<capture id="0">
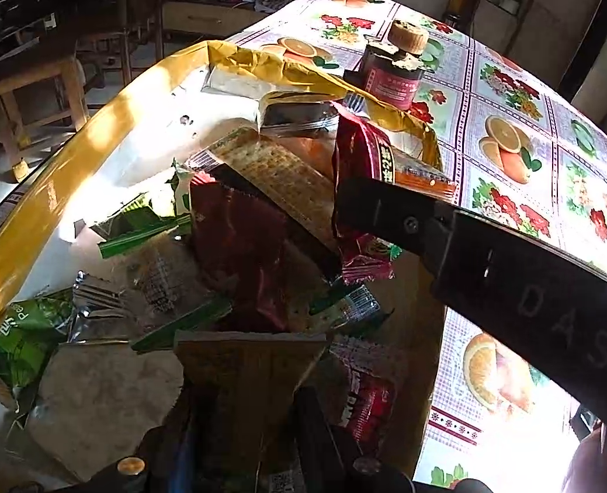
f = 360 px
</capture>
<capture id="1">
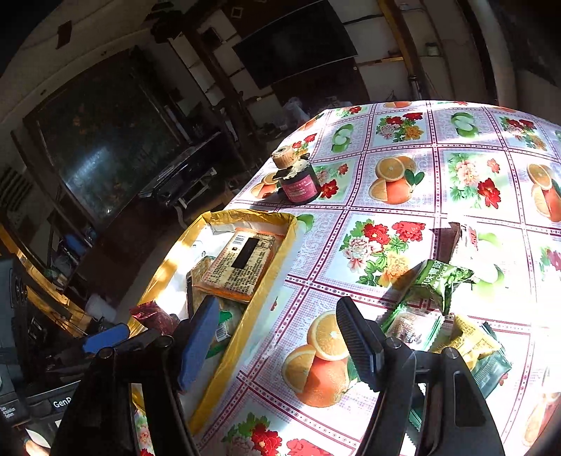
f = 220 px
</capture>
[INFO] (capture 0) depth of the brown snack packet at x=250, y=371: 10.0 cm
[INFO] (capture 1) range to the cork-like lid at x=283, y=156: 28.2 cm
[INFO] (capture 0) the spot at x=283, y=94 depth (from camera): 20.1 cm
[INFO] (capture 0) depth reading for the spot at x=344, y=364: 14.1 cm
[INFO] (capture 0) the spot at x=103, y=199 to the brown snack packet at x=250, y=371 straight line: 14.4 cm
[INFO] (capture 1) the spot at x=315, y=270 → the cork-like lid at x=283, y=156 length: 16.0 cm
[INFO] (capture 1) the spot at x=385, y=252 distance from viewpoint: 20.8 cm
